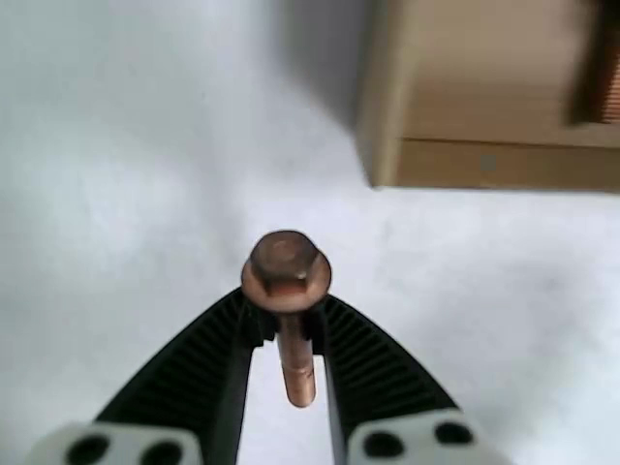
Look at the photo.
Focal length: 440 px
Q1. How far into the scene is pixel (30,432), counting from the camera in centimeters? Tell me briefly.
A1. Approximately 21.8 cm.

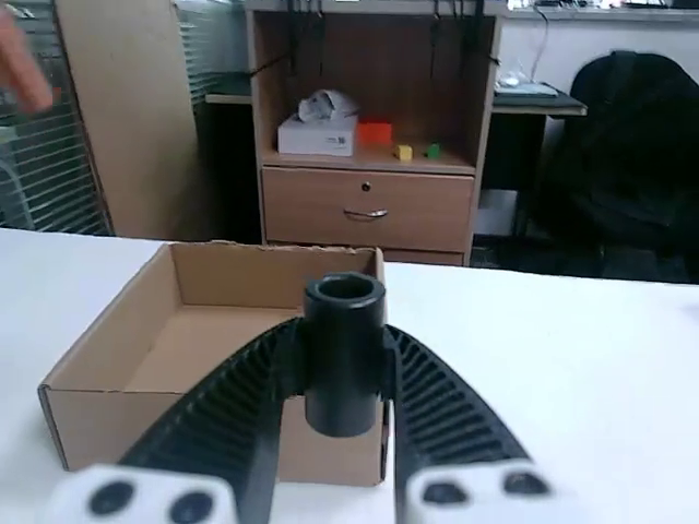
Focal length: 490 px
Q2. How far into the scene is pixel (225,353), counting from the camera in centimeters? Tell me briefly.
A2. Approximately 30.4 cm.

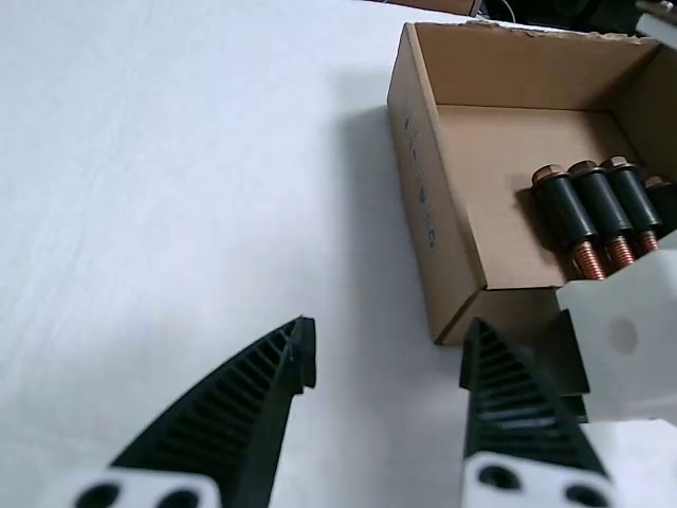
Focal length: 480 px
Q3. How far into the scene is pixel (80,76), counting from the camera in centimeters? Tell me briefly.
A3. Approximately 24.8 cm.

